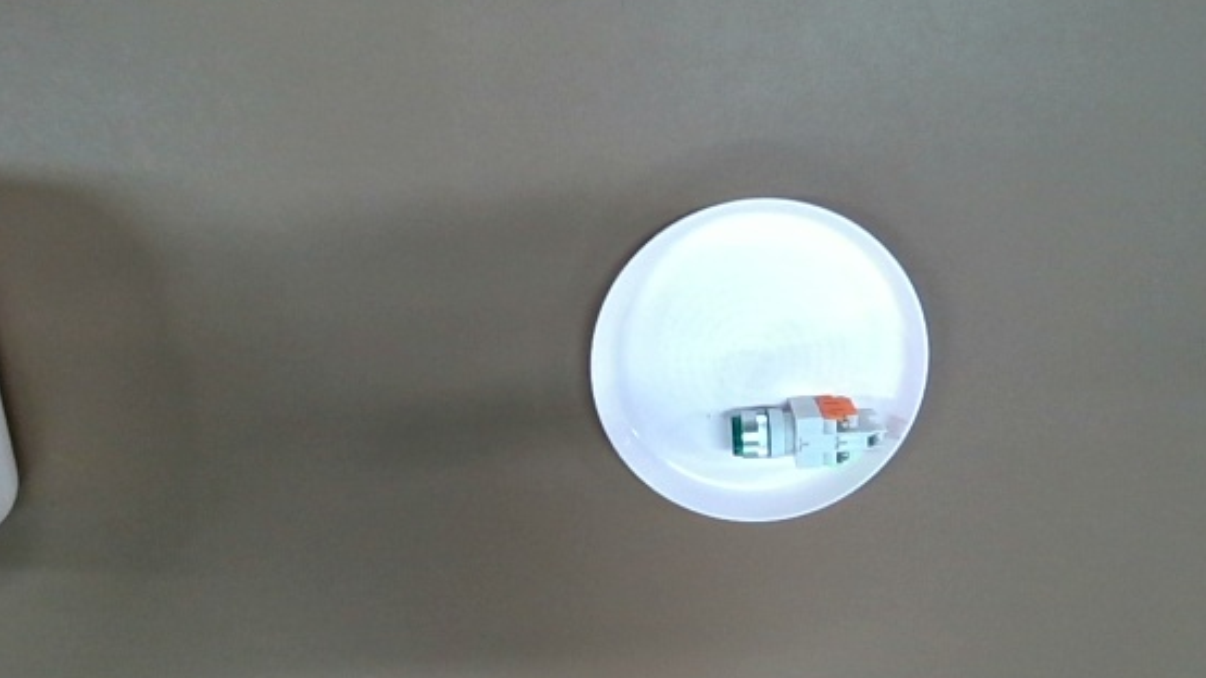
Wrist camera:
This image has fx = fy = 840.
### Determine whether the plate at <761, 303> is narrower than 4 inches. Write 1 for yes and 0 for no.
0

